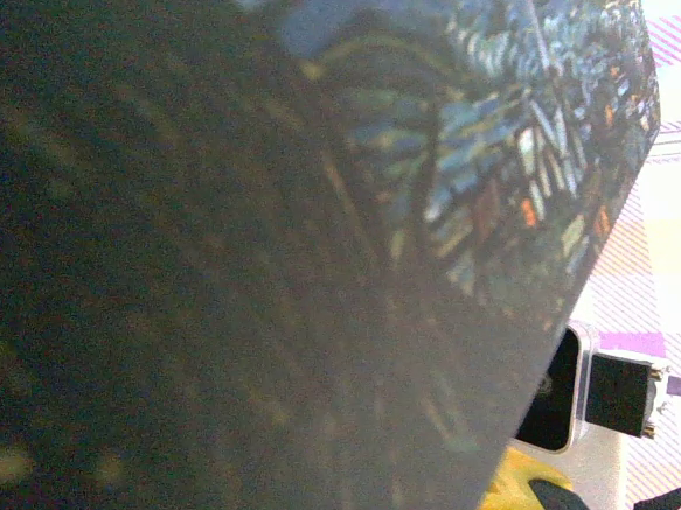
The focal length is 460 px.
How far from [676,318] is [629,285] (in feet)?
0.245

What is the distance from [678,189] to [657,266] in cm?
13.2

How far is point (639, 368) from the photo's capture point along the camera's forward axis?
137 mm

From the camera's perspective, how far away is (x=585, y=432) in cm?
14.6

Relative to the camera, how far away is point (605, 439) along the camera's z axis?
0.145 metres

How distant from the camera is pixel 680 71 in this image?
1.947 feet

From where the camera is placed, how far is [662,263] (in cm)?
67.9

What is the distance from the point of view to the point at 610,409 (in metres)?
0.140

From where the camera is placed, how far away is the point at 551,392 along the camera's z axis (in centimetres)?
14.6

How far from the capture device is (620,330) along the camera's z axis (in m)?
0.669

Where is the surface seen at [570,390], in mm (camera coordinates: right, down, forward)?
(73, 43, 143)

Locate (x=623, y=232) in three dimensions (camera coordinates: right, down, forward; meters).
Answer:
(0.444, -0.035, 0.711)

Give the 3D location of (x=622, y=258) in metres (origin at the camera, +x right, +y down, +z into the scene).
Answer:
(0.435, 0.005, 0.699)

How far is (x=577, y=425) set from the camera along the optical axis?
0.143 metres
